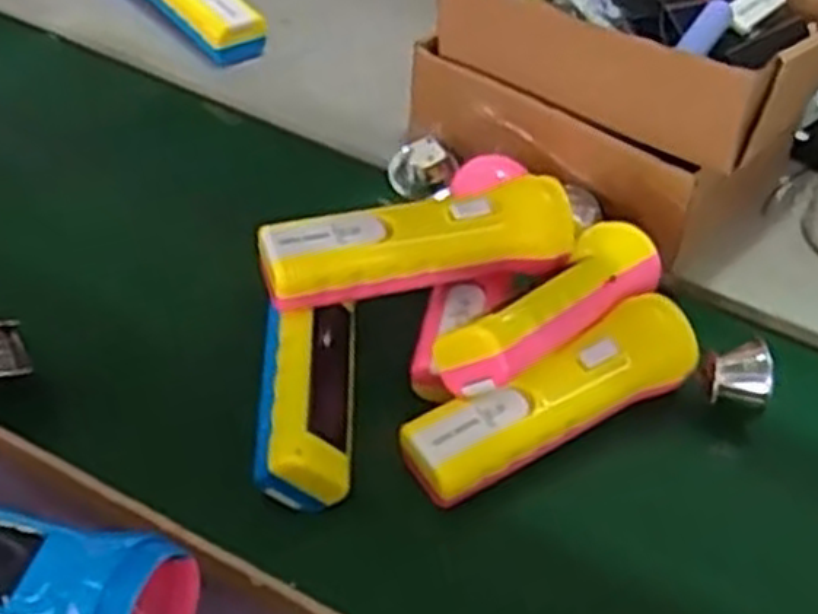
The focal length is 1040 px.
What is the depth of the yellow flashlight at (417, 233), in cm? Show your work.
Opposite edges: (263, 276), (573, 217)
Real size ≈ 16.0 cm
Size in pixels = sqrt((573 - 263)^2 + (276 - 217)^2) = 316 px
Distance = focal length * real size / size in pixels = 1040 * 16.0 / 316 = 52.7 cm
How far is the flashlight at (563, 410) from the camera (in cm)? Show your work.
Opposite edges: (410, 470), (689, 323)
Real size ≈ 15.7 cm
Size in pixels = sqrt((689 - 410)^2 + (470 - 323)^2) = 315 px
Distance = focal length * real size / size in pixels = 1040 * 15.7 / 315 = 51.8 cm
